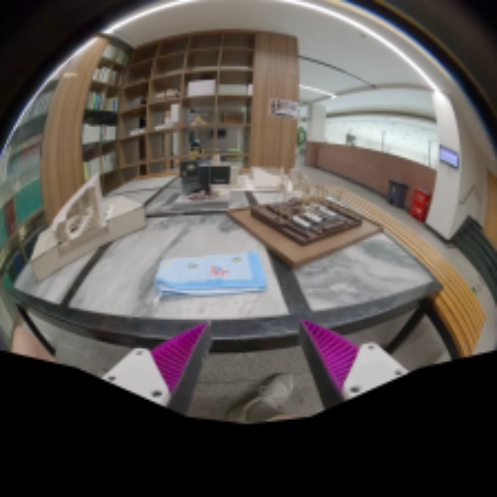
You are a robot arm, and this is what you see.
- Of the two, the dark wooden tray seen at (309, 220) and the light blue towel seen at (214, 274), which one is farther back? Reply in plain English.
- In terms of distance to the camera, between the dark wooden tray seen at (309, 220) and the light blue towel seen at (214, 274) the larger belongs to the dark wooden tray.
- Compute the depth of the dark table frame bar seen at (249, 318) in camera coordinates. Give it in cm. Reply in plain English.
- Along the camera's viewing axis, the dark table frame bar seen at (249, 318) is 35.5 centimeters out.
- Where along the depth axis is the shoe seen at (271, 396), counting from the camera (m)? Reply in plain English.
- The distance between the lens and the shoe seen at (271, 396) is 0.492 meters.
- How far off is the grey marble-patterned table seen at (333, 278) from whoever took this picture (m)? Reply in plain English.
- Seen from the camera, the grey marble-patterned table seen at (333, 278) lies at a depth of 0.462 meters.
